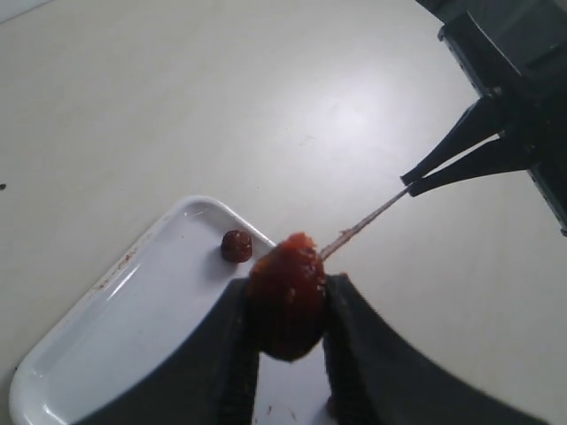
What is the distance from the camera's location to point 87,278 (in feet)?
0.951

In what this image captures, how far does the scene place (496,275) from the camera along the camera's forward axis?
0.487 meters

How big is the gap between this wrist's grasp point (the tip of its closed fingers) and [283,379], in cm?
22.1

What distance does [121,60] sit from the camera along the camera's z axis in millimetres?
402

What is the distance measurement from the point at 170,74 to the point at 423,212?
0.304 meters

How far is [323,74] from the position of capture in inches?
21.16

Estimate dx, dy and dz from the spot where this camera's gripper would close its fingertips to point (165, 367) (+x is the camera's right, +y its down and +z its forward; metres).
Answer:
(-0.022, -0.002, -0.043)

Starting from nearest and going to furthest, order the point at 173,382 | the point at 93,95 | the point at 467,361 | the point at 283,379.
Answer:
the point at 173,382
the point at 283,379
the point at 93,95
the point at 467,361

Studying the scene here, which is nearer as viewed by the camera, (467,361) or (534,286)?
(467,361)

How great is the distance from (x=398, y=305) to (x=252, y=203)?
163 mm

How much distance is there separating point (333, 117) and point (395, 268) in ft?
0.611

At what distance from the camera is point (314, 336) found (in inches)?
4.15

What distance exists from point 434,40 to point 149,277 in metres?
0.636

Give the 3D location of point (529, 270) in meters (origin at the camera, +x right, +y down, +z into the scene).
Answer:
(0.291, 0.092, 0.519)

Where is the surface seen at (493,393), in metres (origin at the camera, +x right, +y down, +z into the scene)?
(0.191, 0.181, 0.398)

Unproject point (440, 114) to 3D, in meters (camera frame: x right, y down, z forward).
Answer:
(0.223, -0.110, 0.617)

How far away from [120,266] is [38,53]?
20.1cm

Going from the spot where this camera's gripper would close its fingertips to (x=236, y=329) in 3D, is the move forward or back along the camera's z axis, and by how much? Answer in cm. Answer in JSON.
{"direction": "back", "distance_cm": 3.0}

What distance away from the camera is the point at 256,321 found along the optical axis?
10.5 centimetres

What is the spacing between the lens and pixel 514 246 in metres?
0.531

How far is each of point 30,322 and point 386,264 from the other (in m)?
0.297

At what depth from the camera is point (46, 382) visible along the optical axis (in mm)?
248

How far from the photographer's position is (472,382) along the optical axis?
1.290 ft

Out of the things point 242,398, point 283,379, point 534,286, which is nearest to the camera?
point 242,398

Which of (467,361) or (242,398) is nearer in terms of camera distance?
(242,398)

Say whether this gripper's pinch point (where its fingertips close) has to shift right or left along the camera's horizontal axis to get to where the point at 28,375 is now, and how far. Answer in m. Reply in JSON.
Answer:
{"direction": "left", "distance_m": 0.141}

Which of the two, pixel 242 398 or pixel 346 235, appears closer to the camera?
pixel 242 398
